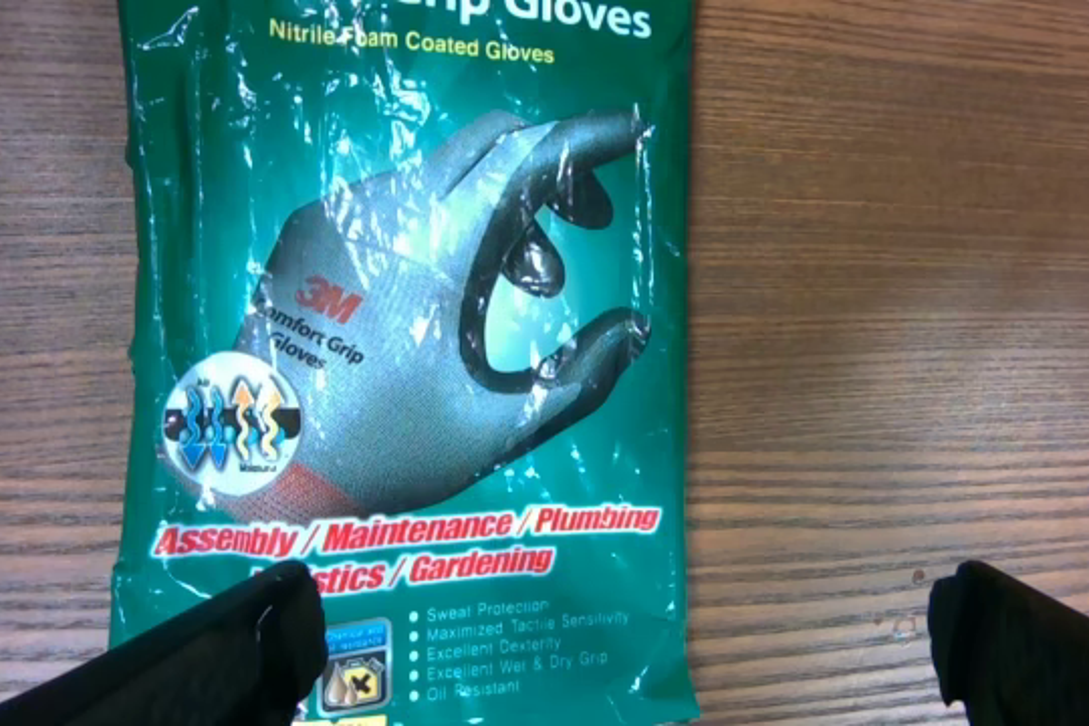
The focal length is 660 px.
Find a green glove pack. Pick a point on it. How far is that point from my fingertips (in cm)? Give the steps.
Where the fingertips would meet: at (630, 596), depth ≈ 9.5 cm
Green glove pack: at (408, 158), depth ≈ 15.3 cm
Ahead = object depth − fingertip depth = 15.3 − 9.5 = 5.8 cm
Right of the fingertips ≈ -5.3 cm
Down from the fingertips ≈ -8.2 cm
Distance = √(ahead² + right² + down²) = √(5.8² + (-5.3)² + (-8.2)²) = 11.4 cm
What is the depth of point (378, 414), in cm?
15.2
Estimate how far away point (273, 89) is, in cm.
14.5
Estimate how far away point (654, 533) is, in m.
0.170
